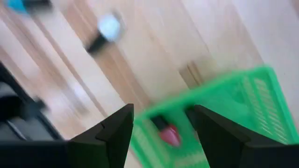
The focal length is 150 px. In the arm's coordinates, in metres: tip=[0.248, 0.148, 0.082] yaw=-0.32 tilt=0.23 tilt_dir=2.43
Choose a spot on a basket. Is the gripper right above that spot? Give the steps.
Basket: at (243, 97)
Where the gripper would land: (173, 79)
Error right in the image: about 0.088 m
Error up in the image: about -0.019 m
Image right, in the arm's axes = (cos(yaw), sin(yaw)) = (cos(-0.32), sin(-0.32)) = (0.949, -0.315)
Image up, in the arm's axes = (-sin(yaw), cos(yaw)) = (0.315, 0.949)
Move = error right * image right + error up * image up = 0.088 * (0.949, -0.315) + (-0.019) * (0.315, 0.949) = (0.078, -0.046) m
Goal = tip + move = (0.248, 0.148) + (0.078, -0.046) = (0.326, 0.102) m
Distance to move = sqrt(0.078^2 + (-0.046)^2) = 0.091 m
Lined up (within 0.02 m)? 0.091 >= 0.02, so no
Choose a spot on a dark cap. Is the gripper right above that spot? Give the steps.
Dark cap: at (160, 122)
Where the gripper would land: (173, 79)
Error right in the image: about -0.016 m
Error up in the image: about -0.060 m
Image right, in the arm's axes = (cos(yaw), sin(yaw)) = (cos(-0.32), sin(-0.32)) = (0.949, -0.315)
Image up, in the arm's axes = (-sin(yaw), cos(yaw)) = (0.315, 0.949)
Move = error right * image right + error up * image up = -0.016 * (0.949, -0.315) + (-0.060) * (0.315, 0.949) = (-0.034, -0.052) m
Goal = tip + move = (0.248, 0.148) + (-0.034, -0.052) = (0.214, 0.096) m
Distance to move = sqrt((-0.034)^2 + (-0.052)^2) = 0.062 m
Lined up (within 0.02 m)? 0.062 >= 0.02, so no
